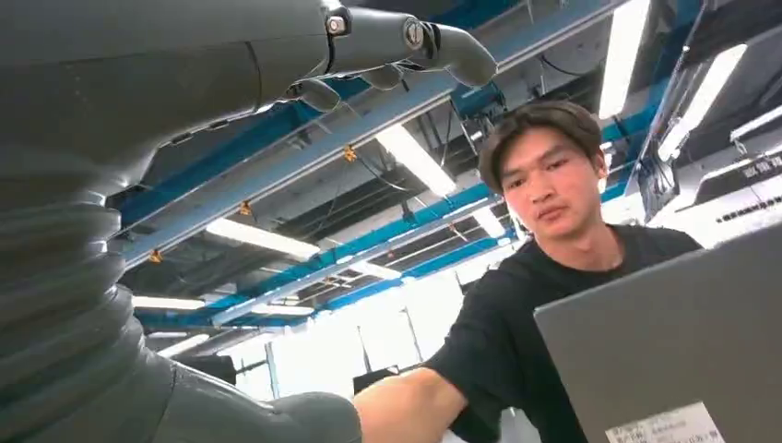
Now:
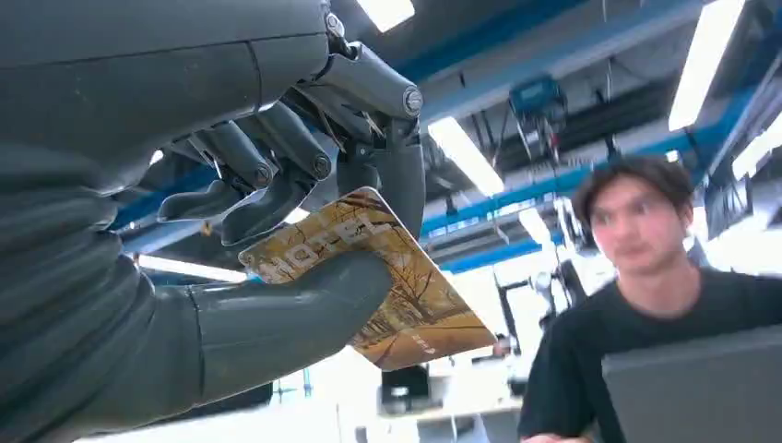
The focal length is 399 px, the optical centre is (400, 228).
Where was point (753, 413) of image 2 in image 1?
[659, 333]
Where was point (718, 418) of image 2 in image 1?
[633, 343]
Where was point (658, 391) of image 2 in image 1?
[583, 328]
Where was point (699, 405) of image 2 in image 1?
[617, 334]
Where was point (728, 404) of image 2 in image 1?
[639, 329]
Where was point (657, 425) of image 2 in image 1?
[585, 358]
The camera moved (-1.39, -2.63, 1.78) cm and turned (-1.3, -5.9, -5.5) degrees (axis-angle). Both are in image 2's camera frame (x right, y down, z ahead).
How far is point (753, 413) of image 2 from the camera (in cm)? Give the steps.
Match in image 1: (659, 333)
Lens distortion: small
With the camera's turn undone = (659, 333) rotated by (1.3, 5.9, 5.5) degrees = (708, 359)
Parallax in y = 359 − 413 = -54 px
Pixels from centre = 359 − 228 = 131 px
Depth = (focal length × move down − pixels from centre × move ahead) / parallax = (399 × (-2.63) − 131 × 1.78) / (-54) = (-1049.37 − 233.18) / (-54) = -1282.55 / (-54) = 23.8 cm
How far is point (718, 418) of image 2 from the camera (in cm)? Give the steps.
Match in image 1: (633, 343)
Lens distortion: small
With the camera's turn undone = (633, 343) rotated by (1.3, 5.9, 5.5) degrees = (677, 366)
Parallax in y = 366 − 418 = -52 px
Pixels from centre = 366 − 228 = 138 px
Depth = (focal length × move down − pixels from centre × move ahead) / parallax = (399 × (-2.63) − 138 × 1.78) / (-52) = (-1049.37 − 245.64) / (-52) = -1295.01 / (-52) = 24.9 cm
